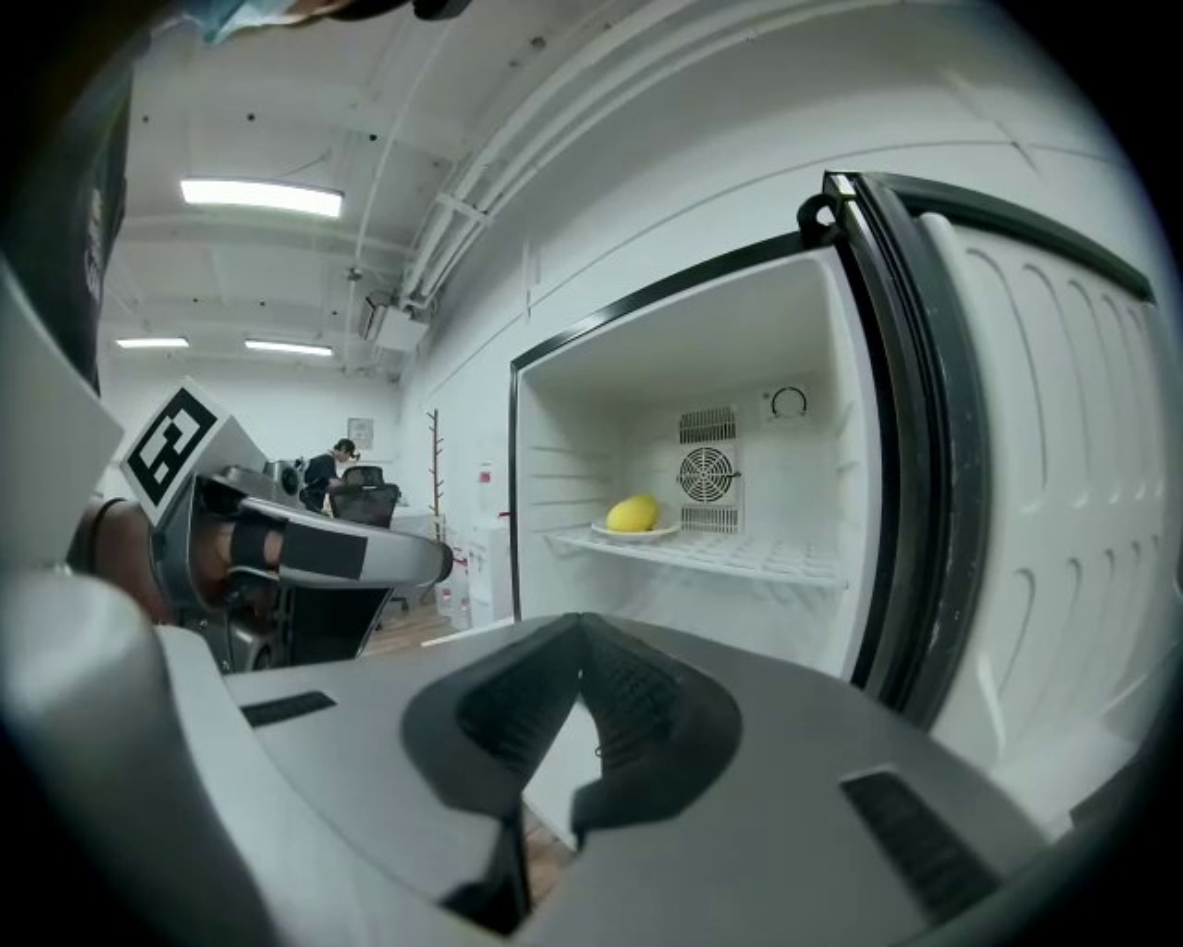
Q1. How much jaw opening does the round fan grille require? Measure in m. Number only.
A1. 0.084

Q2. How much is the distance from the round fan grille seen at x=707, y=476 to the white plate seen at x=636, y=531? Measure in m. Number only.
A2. 0.149

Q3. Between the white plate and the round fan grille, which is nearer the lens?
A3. white plate

